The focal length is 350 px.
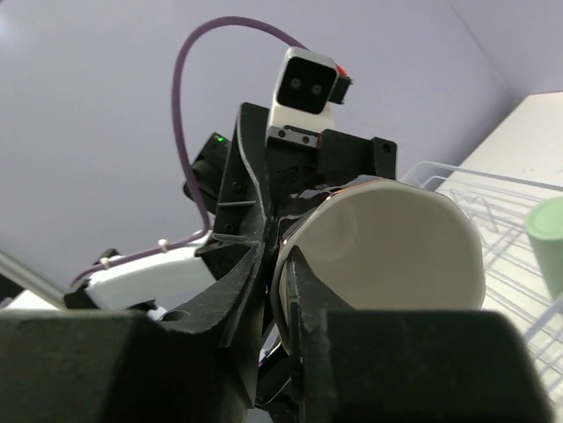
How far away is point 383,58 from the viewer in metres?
0.74

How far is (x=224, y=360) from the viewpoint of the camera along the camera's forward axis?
7.6 centimetres

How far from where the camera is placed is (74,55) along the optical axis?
637mm

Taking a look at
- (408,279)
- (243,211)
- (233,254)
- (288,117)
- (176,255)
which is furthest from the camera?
(176,255)

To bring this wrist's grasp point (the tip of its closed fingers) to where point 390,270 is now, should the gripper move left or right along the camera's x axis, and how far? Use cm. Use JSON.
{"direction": "right", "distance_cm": 5.9}

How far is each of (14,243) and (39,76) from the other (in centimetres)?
33.6

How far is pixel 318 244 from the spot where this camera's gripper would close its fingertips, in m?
0.05

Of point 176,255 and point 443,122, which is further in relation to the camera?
point 443,122

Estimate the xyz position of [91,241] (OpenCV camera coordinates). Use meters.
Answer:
(-0.414, 0.068, 0.721)

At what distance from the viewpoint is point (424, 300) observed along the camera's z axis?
0.17 m

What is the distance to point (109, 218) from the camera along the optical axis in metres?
0.72

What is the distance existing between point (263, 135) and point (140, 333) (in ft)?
0.68

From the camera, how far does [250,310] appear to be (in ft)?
0.33

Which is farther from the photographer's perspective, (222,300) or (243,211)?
(243,211)

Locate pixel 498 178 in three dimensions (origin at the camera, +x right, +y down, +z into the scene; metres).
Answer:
(0.394, -0.058, 0.643)

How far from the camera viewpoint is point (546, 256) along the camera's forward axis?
35.0cm

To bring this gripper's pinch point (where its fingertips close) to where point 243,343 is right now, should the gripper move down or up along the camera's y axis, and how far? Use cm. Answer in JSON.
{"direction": "down", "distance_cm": 1.8}

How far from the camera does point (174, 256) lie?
1.297 feet

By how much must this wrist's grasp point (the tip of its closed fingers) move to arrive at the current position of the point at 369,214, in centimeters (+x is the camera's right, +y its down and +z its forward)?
(4.6, -1.6, 2.6)

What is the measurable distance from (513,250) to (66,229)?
0.82 meters

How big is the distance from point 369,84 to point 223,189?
608mm

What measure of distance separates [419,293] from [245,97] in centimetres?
62.0

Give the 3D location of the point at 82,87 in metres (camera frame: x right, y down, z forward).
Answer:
(-0.394, -0.232, 0.651)

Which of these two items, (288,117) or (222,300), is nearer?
(222,300)

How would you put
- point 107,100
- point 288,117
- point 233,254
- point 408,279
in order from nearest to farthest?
1. point 408,279
2. point 288,117
3. point 233,254
4. point 107,100

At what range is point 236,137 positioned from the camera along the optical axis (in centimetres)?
24.6

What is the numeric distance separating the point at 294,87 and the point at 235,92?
46.3 cm
